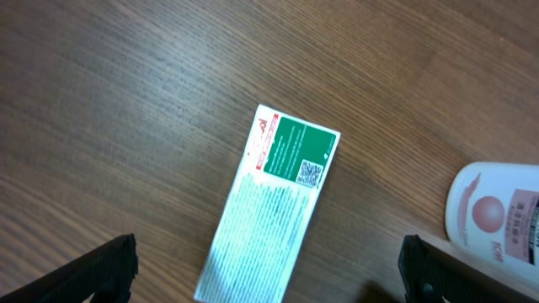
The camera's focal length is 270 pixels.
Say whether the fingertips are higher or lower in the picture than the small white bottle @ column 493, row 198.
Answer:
Lower
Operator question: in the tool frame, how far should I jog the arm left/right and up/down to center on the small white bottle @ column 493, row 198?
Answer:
Right 12.9 centimetres and down 2.0 centimetres
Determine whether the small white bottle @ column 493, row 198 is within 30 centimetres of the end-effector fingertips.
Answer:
Yes
